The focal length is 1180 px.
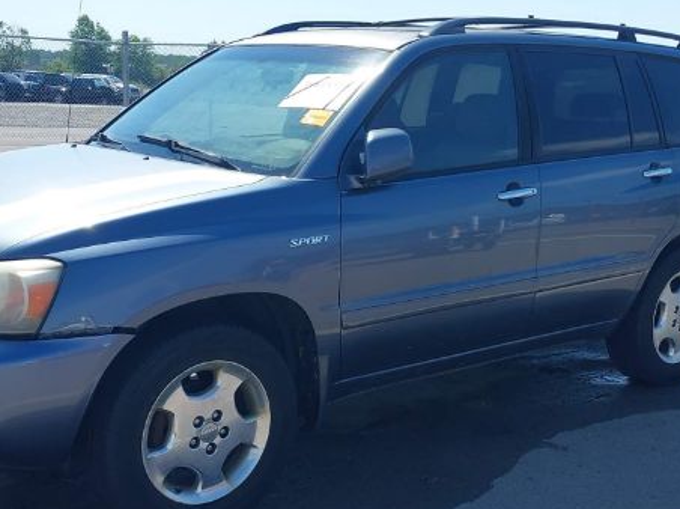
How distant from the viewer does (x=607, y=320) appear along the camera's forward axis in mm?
6075

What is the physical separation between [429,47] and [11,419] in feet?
8.01

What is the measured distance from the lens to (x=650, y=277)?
6.27 meters

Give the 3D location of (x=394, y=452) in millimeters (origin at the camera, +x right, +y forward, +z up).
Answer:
(250, 5329, -899)

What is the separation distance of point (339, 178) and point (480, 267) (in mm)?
885

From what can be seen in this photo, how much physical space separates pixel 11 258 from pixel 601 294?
10.2 ft

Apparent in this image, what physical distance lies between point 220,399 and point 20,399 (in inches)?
31.7

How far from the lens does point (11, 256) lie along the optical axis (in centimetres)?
393

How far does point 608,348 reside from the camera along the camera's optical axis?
21.1 ft

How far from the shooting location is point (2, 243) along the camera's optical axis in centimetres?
399

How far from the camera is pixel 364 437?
554cm

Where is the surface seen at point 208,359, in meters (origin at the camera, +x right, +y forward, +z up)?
(-0.47, 4.26, -0.38)

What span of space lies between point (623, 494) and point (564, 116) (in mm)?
1851

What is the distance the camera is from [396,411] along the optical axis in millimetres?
5922

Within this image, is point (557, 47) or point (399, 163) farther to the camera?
point (557, 47)

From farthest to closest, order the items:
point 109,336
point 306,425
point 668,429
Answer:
point 668,429, point 306,425, point 109,336

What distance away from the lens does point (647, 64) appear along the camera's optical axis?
6313 millimetres

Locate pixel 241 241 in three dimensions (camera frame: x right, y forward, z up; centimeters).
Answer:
(-36, 434, 5)

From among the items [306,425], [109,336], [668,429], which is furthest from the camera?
[668,429]

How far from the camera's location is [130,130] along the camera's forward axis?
5576 mm

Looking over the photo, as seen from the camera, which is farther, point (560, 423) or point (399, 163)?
point (560, 423)

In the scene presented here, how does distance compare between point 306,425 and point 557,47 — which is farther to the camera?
point 557,47

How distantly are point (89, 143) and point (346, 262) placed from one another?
1619 mm
